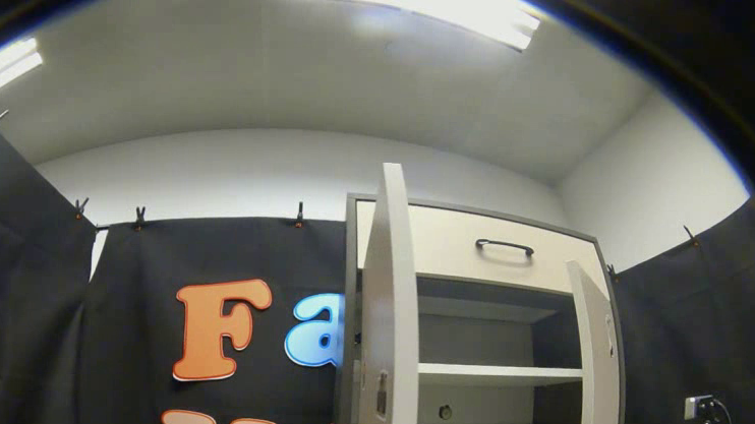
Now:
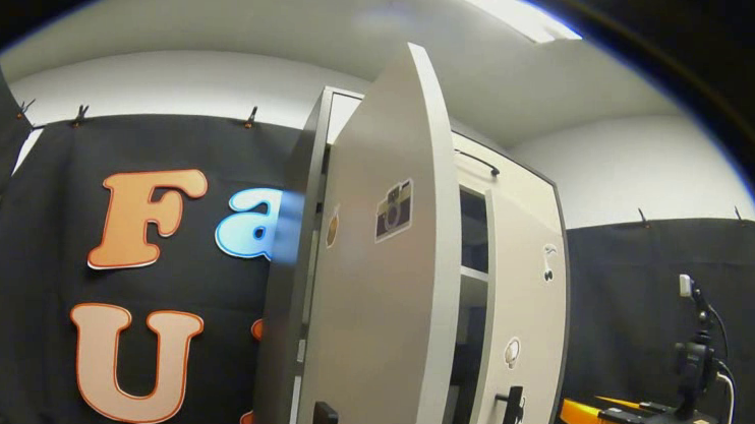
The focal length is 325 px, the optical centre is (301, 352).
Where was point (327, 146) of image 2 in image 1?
[359, 264]
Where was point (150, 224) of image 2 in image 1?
[224, 338]
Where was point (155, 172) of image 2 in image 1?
[222, 283]
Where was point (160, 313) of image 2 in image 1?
[241, 421]
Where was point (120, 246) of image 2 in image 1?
[200, 360]
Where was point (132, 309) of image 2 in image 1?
[216, 416]
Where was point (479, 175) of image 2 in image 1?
[513, 262]
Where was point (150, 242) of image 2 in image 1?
[226, 356]
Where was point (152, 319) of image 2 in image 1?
out of view
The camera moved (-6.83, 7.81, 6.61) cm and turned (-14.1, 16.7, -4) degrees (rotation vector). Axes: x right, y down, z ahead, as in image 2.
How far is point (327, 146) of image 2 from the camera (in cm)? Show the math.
In image 1: (359, 264)
Lens distortion: too large to triangulate
Depth by eye ≈ 37.3 cm
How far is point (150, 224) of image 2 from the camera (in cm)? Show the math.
In image 1: (224, 338)
Lens distortion: too large to triangulate
Depth by eye ≈ 65.6 cm
